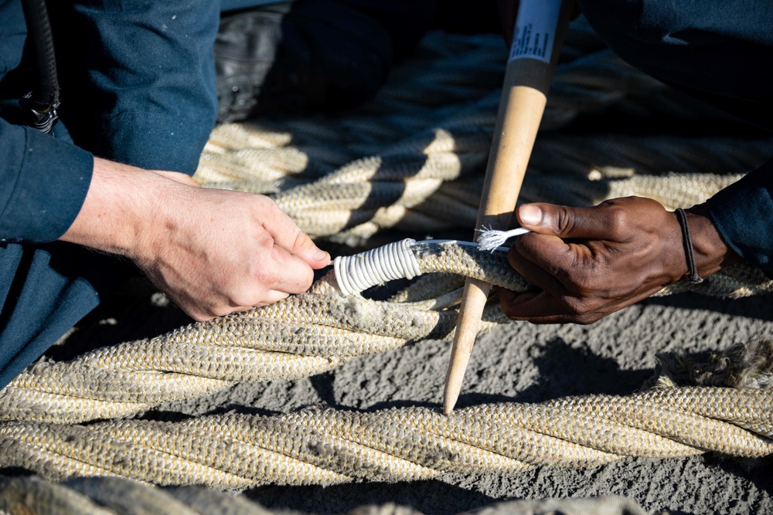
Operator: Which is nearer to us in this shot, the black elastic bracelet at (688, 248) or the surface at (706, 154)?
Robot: black elastic bracelet at (688, 248)
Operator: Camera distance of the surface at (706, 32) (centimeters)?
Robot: 66
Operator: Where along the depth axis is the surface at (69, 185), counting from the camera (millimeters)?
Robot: 617
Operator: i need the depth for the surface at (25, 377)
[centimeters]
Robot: 67
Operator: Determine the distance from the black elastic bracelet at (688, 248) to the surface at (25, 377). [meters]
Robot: 0.47
